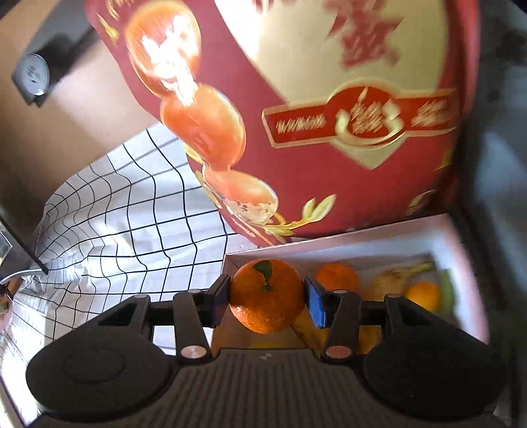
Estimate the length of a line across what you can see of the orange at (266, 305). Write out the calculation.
Real span ≈ 3.9 cm
Edge pixels: (266, 258), (266, 334)
Span in pixels = 334 − 258 = 76 px
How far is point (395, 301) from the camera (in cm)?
7.8
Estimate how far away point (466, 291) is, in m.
0.124
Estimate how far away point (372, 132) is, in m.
0.122
